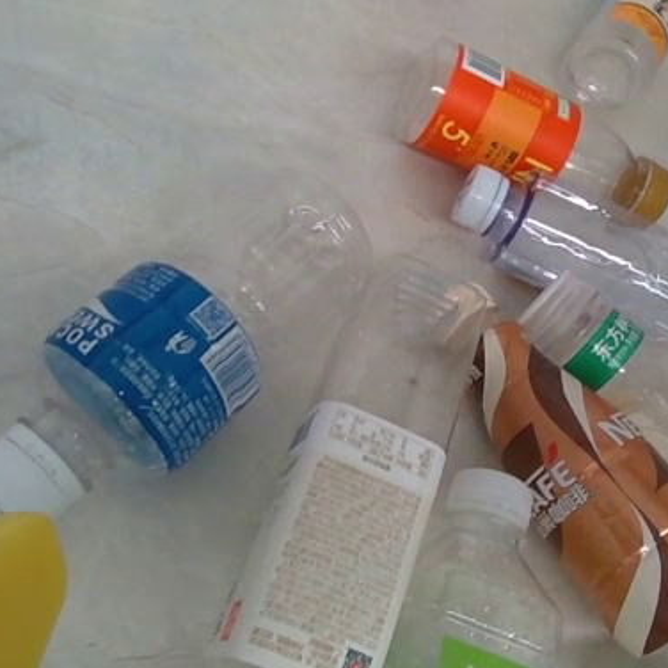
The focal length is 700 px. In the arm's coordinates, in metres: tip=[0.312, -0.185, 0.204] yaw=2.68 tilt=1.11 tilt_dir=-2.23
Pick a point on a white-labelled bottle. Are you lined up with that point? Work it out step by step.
White-labelled bottle: pixel (345, 514)
Spot straight below the gripper: (248, 660)
Offset right in the picture: about 0.025 m
Offset up in the picture: about 0.040 m
Picture right, in the arm's axes = (cos(yaw), sin(yaw)) = (cos(2.68), sin(2.68)) = (-0.895, 0.445)
Picture up, in the arm's axes = (-sin(yaw), cos(yaw)) = (-0.445, -0.895)
Move = offset right * picture right + offset up * picture up = 0.025 * (-0.895, 0.445) + 0.040 * (-0.445, -0.895) = (-0.040, -0.025) m
Target = tip + move = (0.312, -0.185) + (-0.040, -0.025) = (0.272, -0.210) m
Distance to move = sqrt((-0.040)^2 + (-0.025)^2) = 0.047 m
Lined up (within 0.02 m)? 0.047 >= 0.02, so no
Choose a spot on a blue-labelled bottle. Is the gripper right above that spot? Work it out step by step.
Blue-labelled bottle: pixel (151, 363)
Spot straight below the gripper: (248, 660)
Offset right in the picture: about -0.040 m
Offset up in the picture: about 0.082 m
Picture right, in the arm's axes = (cos(yaw), sin(yaw)) = (cos(2.68), sin(2.68)) = (-0.895, 0.445)
Picture up, in the arm's axes = (-sin(yaw), cos(yaw)) = (-0.445, -0.895)
Move = offset right * picture right + offset up * picture up = -0.040 * (-0.895, 0.445) + 0.082 * (-0.445, -0.895) = (-0.001, -0.091) m
Target = tip + move = (0.312, -0.185) + (-0.001, -0.091) = (0.311, -0.276) m
Distance to move = sqrt((-0.001)^2 + (-0.091)^2) = 0.091 m
Lined up (within 0.02 m)? 0.091 >= 0.02, so no
